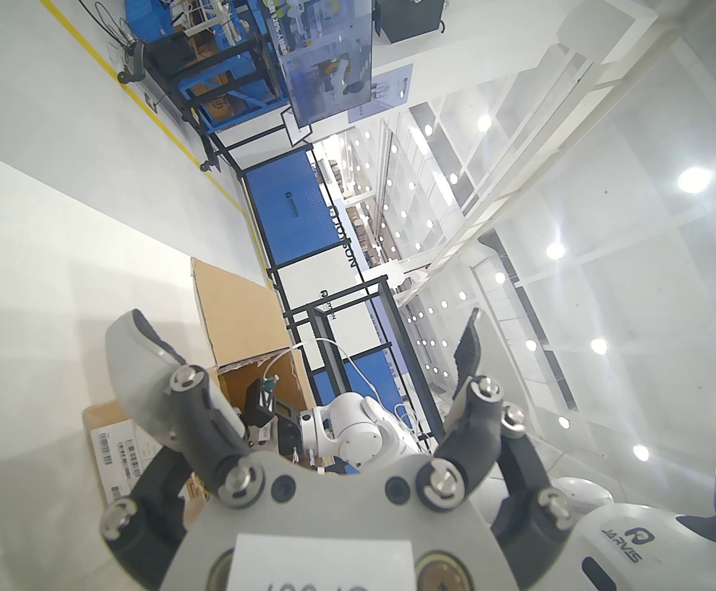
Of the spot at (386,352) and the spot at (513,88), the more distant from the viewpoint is the spot at (513,88).
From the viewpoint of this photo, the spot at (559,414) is 4.89m away.
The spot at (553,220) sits 4.18m from the camera.
